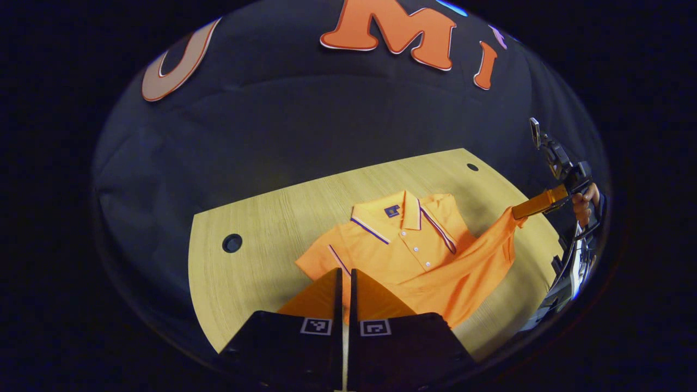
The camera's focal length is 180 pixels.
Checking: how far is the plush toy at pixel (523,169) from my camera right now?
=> No plush toy in view, so I can't say.
Could you estimate how far the pale wood-grain table at pixel (255,244) is from the camera?
=> about 0.33 m
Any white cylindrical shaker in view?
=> no
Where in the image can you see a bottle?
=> There isn't a bottle in this view.
Is an orange short-sleeved polo shirt visible?
=> yes
Which one is closer up, point (435,158) or point (304,314)?
=> point (304,314)
